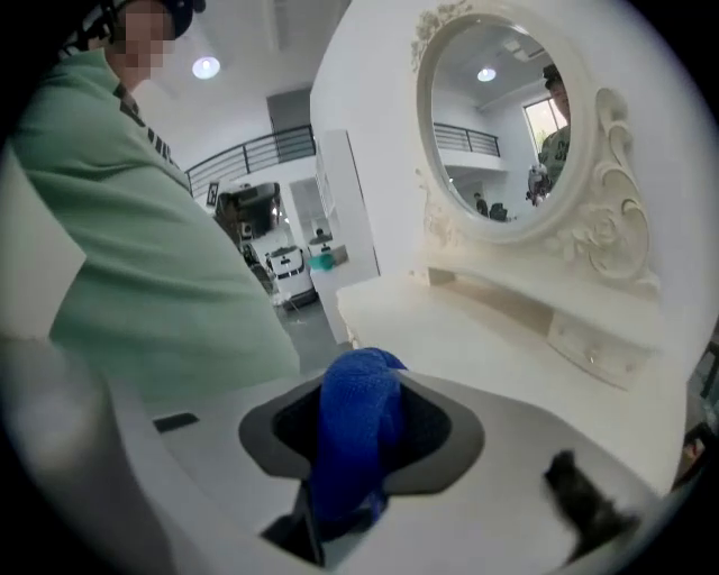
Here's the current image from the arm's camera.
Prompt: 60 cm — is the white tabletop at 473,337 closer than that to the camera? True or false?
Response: true

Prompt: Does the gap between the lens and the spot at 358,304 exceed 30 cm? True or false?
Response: true

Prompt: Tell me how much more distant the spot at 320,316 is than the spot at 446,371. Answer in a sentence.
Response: Along the viewing axis, the spot at 320,316 lies beyond the spot at 446,371 by 209.0 cm.

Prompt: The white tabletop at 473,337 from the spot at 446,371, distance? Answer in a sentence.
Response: The 3D distance between the white tabletop at 473,337 and the spot at 446,371 comes to 10.2 cm.

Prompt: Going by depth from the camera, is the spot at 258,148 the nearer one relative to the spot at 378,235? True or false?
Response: false

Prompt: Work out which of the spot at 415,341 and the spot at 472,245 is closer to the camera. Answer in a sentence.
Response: Of the spot at 472,245 and the spot at 415,341, the one nearer the lens is the spot at 415,341.

